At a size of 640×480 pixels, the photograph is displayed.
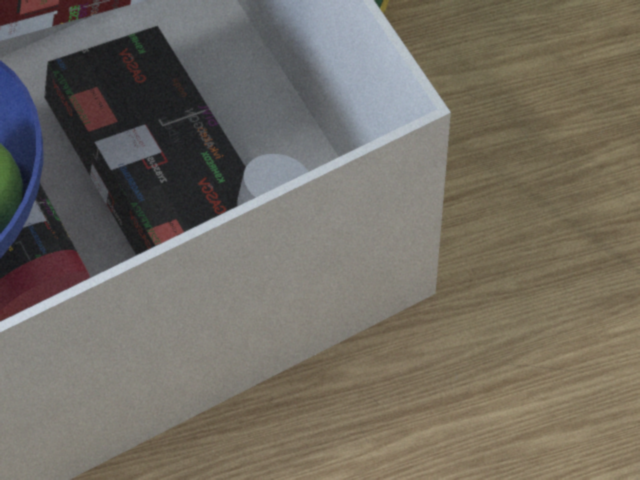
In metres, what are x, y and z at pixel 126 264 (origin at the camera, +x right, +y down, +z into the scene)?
(-0.101, 0.013, 1.114)

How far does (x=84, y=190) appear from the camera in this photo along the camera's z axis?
1385 millimetres

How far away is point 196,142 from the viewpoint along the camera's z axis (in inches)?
53.26

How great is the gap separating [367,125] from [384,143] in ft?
0.50

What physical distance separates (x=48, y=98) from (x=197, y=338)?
0.25 metres

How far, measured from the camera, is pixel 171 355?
122.5 cm

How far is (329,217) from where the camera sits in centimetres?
118.4

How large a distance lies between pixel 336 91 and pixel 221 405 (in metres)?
0.21

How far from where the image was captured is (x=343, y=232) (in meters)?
1.21

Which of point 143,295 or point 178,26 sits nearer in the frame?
point 143,295

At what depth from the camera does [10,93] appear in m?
1.23

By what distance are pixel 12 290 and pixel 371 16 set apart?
265mm

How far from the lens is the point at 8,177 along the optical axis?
1.19 metres

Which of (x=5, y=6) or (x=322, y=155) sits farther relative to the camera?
(x=322, y=155)

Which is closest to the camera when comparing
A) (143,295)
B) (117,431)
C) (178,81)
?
(143,295)

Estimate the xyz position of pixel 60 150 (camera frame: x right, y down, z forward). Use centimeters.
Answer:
(-17.0, -5.9, 139.9)

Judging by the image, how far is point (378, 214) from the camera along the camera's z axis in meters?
1.21
